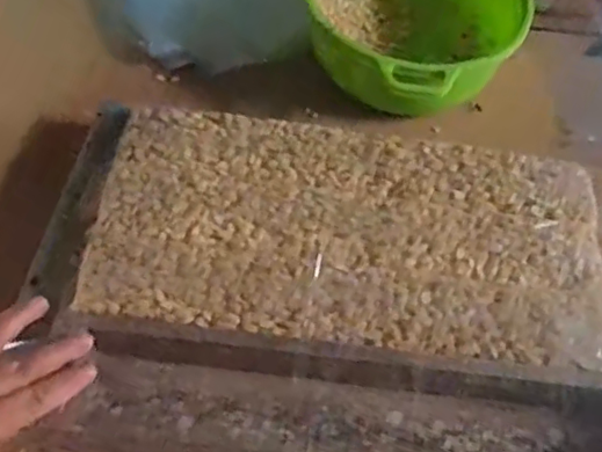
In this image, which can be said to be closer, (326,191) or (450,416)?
(450,416)

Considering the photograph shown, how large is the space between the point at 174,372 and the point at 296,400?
83 mm

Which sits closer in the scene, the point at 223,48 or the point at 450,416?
the point at 450,416

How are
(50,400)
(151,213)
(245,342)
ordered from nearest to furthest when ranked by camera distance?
1. (50,400)
2. (245,342)
3. (151,213)

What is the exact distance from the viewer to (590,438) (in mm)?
448

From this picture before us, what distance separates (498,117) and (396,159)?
18.0cm

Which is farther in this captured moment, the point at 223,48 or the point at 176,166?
the point at 223,48

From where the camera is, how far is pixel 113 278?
47.7cm

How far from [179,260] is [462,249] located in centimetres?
20.1

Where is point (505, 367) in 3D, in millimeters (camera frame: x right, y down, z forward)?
(135, 94, 449)

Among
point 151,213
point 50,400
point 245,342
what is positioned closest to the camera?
point 50,400

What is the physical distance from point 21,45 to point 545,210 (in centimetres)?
52.7

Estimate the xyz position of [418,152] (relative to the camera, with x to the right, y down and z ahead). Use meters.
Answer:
(0.095, -0.059, 0.553)

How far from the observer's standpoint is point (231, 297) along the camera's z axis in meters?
0.471

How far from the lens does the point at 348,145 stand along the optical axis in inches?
21.80

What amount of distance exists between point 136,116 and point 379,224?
0.710ft

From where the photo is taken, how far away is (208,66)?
27.10 inches

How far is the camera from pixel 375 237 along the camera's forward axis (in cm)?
50.4

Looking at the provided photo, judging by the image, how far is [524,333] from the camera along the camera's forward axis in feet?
1.521

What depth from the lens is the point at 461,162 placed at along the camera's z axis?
0.548 m

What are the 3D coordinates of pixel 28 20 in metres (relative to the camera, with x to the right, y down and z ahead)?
(-0.272, -0.206, 0.712)

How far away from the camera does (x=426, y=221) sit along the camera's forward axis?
0.509 meters

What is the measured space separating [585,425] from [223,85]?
0.450m
